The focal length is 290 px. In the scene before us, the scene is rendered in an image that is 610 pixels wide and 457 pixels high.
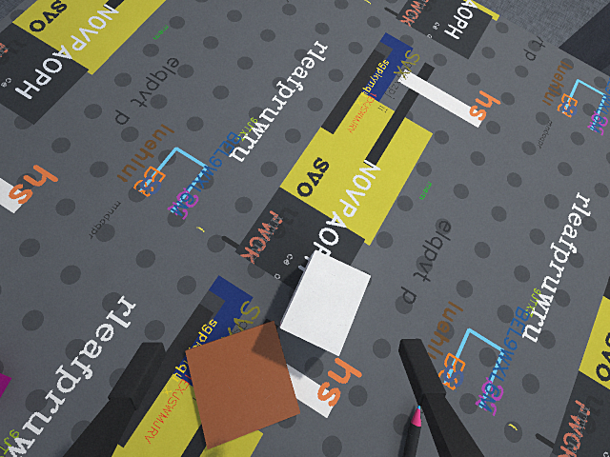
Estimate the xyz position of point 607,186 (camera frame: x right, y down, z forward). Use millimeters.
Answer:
(331, -46, 312)

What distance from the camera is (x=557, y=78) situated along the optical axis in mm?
338

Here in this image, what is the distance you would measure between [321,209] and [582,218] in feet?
0.910

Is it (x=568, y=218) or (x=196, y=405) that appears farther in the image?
(x=568, y=218)

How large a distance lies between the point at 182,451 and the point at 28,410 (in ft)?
0.412

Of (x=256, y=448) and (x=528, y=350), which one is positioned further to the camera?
(x=528, y=350)

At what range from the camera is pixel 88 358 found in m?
0.236

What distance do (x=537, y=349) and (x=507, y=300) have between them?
5.0 cm

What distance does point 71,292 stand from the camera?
0.246 m

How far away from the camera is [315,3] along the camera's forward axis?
1.096ft

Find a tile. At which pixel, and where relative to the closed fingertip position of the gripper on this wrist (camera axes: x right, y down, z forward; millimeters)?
(241, 384), offset (-43, 79, 115)

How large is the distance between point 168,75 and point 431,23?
30.9 centimetres

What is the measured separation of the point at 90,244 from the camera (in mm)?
256

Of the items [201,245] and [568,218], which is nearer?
[201,245]

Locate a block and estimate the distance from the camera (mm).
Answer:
[325, 302], 223 mm

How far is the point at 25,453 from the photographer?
21.9 centimetres

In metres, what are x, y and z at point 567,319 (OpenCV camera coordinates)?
(0.254, 0.088, 0.276)

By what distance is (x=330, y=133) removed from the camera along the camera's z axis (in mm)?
299

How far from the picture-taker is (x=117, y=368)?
23.6 centimetres
